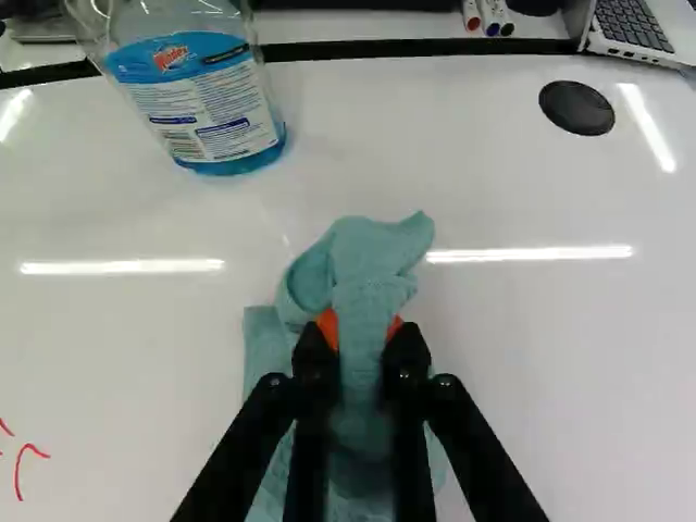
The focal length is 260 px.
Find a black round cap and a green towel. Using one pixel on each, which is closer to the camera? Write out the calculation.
Black round cap: at (575, 108), depth ≈ 29.8 cm
Green towel: at (370, 272), depth ≈ 15.3 cm
Depths: 15.3 < 29.8
Answer: green towel
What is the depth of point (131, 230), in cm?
23.5
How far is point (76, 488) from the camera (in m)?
0.165
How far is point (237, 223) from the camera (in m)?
0.240
